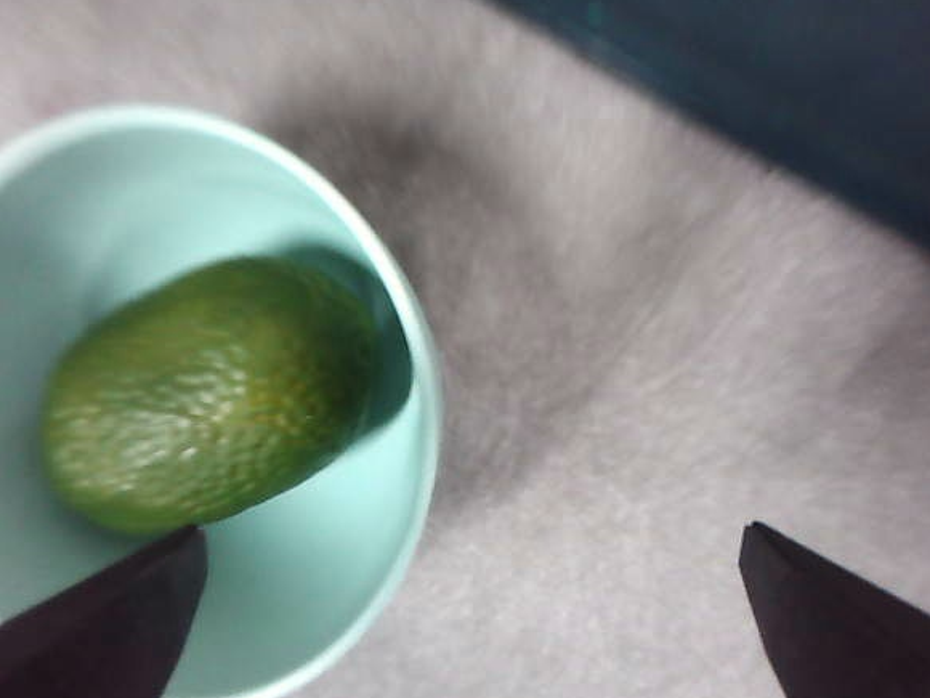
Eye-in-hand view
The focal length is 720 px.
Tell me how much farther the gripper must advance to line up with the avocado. 2.2cm
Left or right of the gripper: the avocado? left
